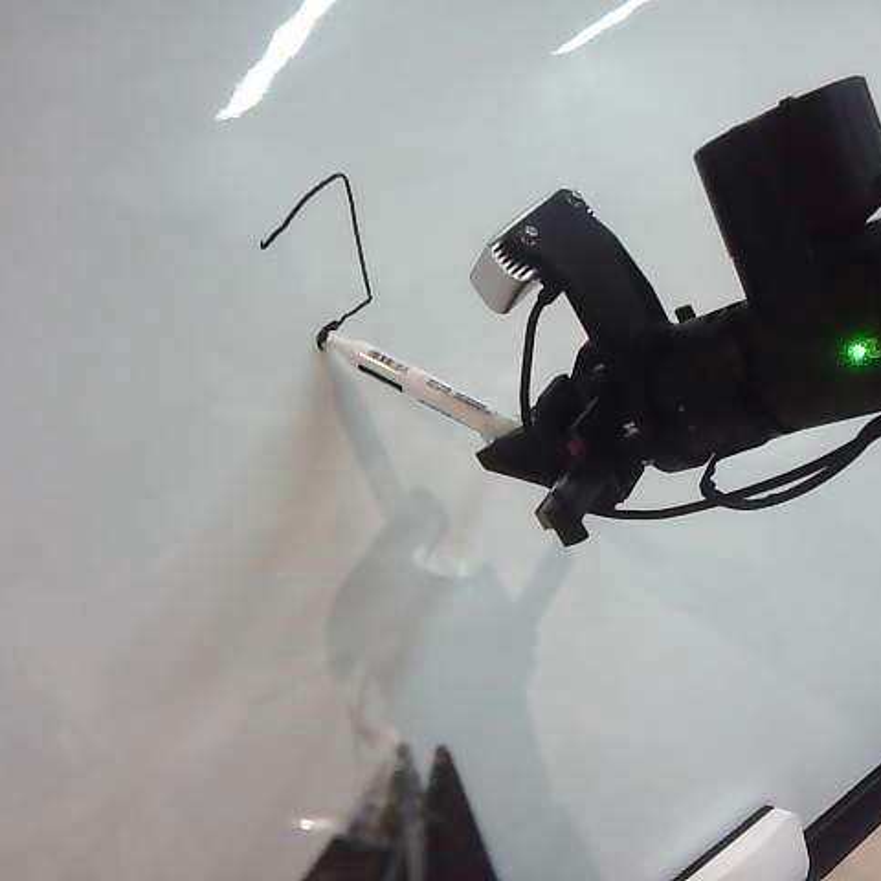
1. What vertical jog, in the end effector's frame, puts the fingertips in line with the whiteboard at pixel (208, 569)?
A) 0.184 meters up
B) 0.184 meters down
B)
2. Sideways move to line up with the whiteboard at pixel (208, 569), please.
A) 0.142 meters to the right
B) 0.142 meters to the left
B)
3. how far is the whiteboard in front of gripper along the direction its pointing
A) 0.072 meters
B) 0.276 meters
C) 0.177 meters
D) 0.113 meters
B)
